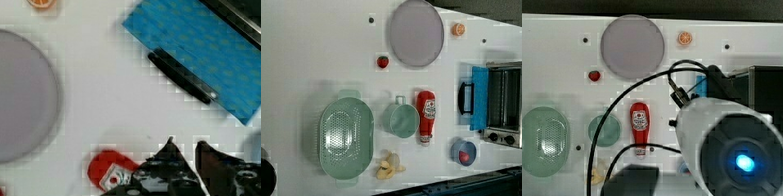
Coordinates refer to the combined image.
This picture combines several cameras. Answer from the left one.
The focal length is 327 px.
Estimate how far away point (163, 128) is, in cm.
55.9
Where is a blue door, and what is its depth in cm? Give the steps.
Pixel: (208, 62)
Opposite edges: (187, 69), (225, 23)
Size in pixels = √((225 - 187)² + (69 - 23)²) = 60 px
Real size ≈ 10.1 cm
Distance from the camera = focal length · real size / size in pixels = 327 · 10.1 / 60 = 55.0 cm
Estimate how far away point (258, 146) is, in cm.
56.0
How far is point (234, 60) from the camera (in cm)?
55.6
